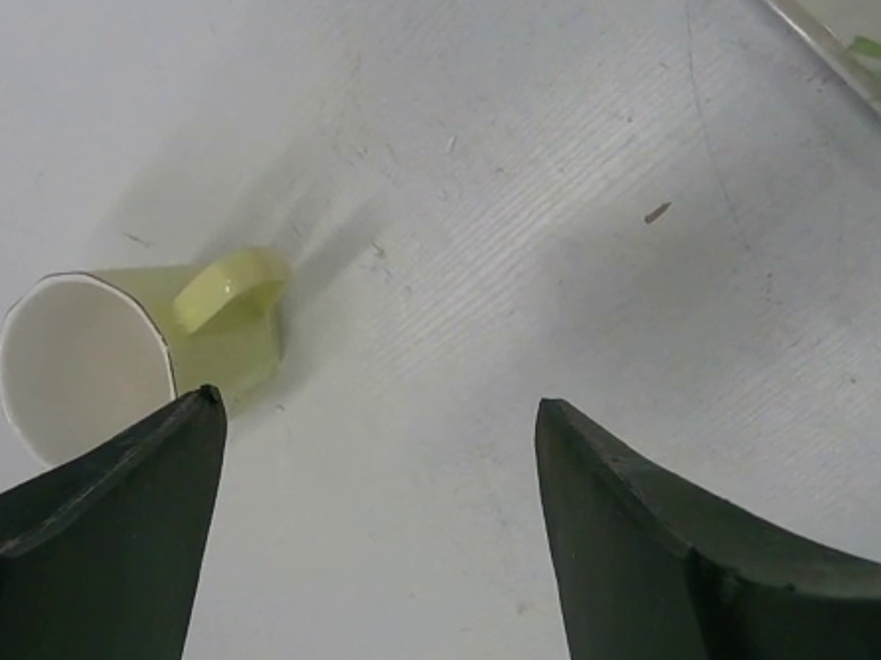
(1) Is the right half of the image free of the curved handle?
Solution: yes
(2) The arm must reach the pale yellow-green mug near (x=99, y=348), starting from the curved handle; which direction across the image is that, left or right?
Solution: left
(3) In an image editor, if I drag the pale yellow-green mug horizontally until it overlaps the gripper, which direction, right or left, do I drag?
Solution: right
